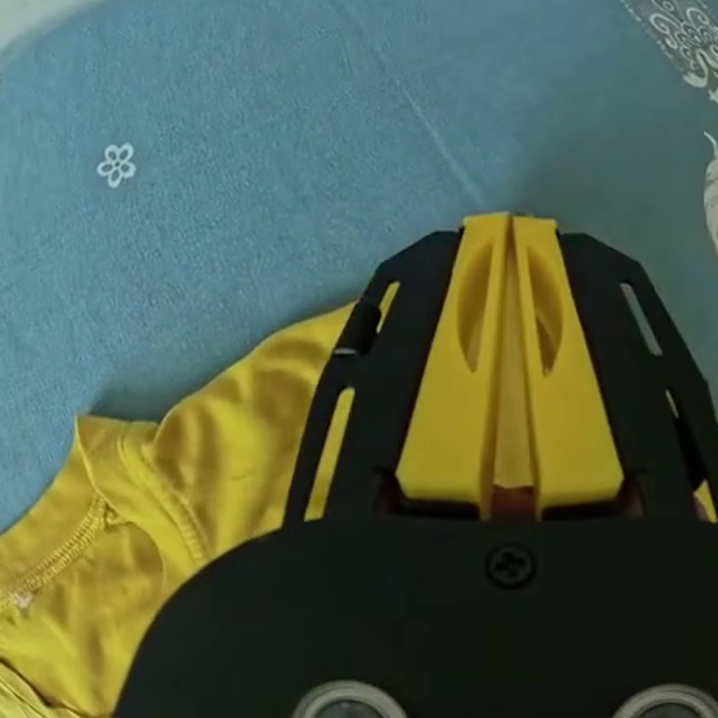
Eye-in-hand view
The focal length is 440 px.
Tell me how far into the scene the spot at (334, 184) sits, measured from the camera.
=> 253 millimeters.
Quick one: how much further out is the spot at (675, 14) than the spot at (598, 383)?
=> 176 millimeters.
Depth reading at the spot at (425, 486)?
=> 71 millimeters.
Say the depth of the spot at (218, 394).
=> 238 millimeters.
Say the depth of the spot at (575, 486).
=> 63 millimeters.
